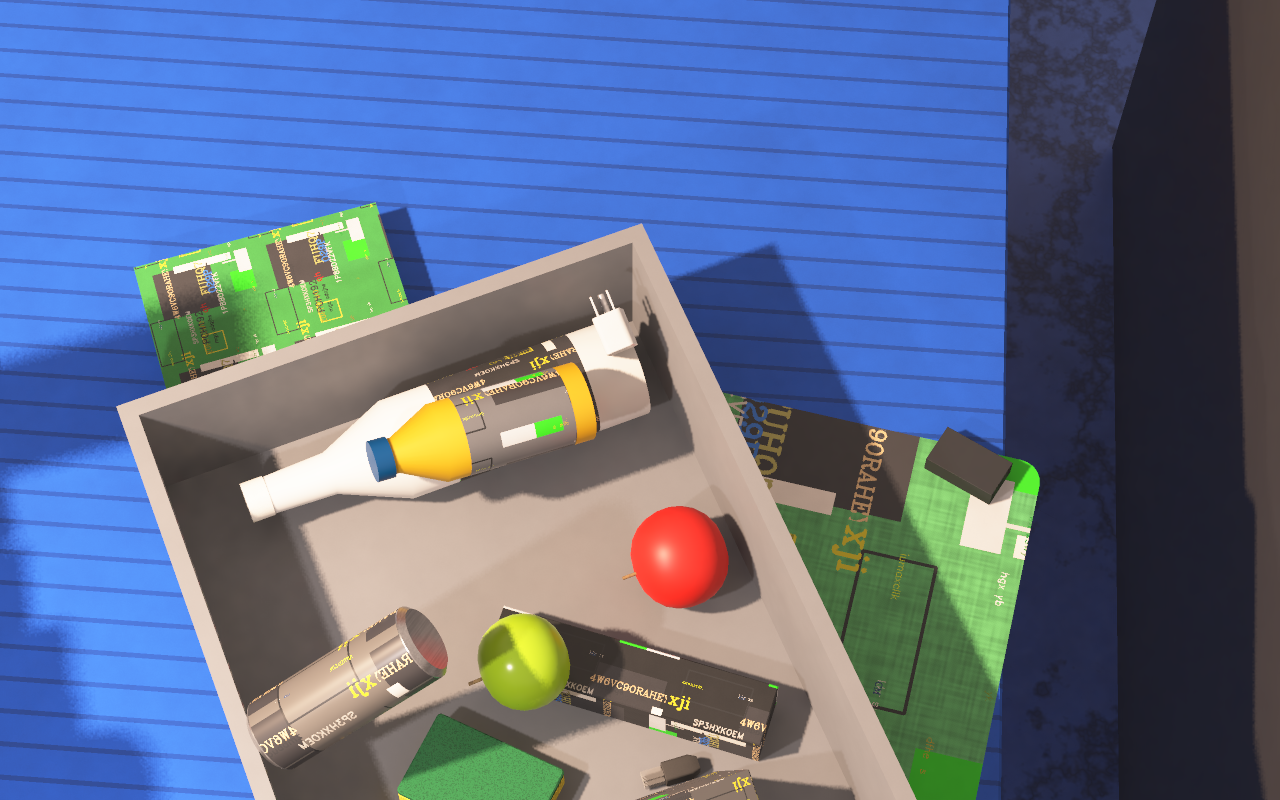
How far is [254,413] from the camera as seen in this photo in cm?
186.9

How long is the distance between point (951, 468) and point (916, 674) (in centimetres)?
16.0

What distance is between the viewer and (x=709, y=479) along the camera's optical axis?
1.902 metres

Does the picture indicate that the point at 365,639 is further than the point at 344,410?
No

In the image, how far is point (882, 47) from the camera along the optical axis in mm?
2098

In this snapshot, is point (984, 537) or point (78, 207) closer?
point (984, 537)

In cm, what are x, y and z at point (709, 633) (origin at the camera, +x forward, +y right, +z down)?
(185.7, 5.0, 16.9)

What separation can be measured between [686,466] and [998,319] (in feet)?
0.897

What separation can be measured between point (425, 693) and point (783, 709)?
256 millimetres

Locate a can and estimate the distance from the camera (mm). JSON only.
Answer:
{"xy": [347, 688], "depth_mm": 1667}

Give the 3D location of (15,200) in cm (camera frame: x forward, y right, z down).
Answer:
(202.9, -49.3, -15.8)

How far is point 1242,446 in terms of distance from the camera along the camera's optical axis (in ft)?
7.292

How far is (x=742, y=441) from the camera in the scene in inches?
70.78

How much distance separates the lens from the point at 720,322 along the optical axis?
1979 mm

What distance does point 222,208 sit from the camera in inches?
79.75

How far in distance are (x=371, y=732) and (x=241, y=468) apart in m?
0.234

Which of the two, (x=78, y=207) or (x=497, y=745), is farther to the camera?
(x=78, y=207)

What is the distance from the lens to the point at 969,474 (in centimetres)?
190.1

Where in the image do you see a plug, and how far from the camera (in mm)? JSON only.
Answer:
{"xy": [671, 772], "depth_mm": 1793}
